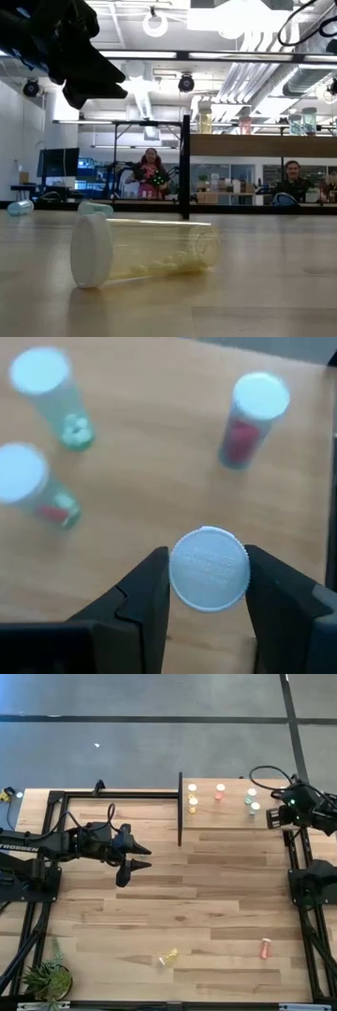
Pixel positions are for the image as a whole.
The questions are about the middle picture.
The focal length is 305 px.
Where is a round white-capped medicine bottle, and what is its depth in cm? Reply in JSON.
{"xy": [209, 568], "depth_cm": 9.7}
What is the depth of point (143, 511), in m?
0.188
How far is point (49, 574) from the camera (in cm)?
17.5
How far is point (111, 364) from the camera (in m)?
0.222
